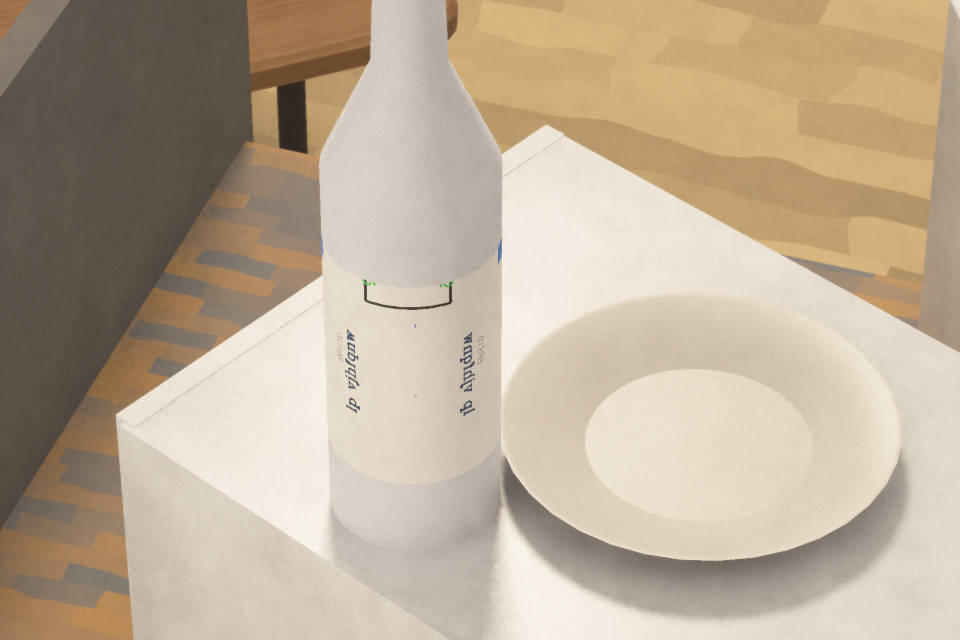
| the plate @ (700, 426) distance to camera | 1.8 metres |
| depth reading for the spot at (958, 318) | 2.1 metres |
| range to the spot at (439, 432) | 1.7 metres |
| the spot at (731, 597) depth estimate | 1.7 metres |
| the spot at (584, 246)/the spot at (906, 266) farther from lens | the spot at (906, 266) |
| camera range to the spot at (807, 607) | 1.7 metres |
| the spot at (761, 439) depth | 1.8 metres |
